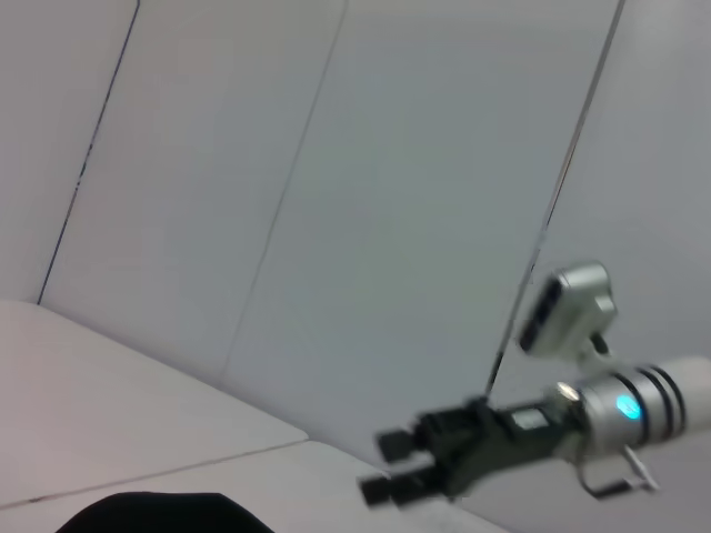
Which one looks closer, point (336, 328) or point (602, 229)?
point (602, 229)

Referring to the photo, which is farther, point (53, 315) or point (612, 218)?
point (53, 315)

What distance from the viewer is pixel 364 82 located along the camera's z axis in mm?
963

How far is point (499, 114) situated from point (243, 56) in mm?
413

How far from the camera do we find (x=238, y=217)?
1.027 metres

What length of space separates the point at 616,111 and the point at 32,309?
0.915 metres

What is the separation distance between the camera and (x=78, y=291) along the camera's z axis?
1.134m

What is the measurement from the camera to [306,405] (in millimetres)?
957

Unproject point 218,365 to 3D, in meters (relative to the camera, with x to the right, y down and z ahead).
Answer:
(-0.194, 0.143, 1.018)

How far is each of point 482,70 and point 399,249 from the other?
0.259 metres

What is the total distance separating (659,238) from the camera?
2.612 feet

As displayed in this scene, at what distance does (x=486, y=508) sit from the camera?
0.846 m

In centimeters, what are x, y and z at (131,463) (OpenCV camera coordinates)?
(-19.9, 17.8, 63.1)

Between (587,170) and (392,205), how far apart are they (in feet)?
0.828

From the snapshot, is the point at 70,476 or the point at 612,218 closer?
the point at 70,476

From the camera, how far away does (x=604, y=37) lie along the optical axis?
840 mm

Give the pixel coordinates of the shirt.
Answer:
(146, 514)

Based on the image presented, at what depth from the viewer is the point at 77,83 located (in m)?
1.091
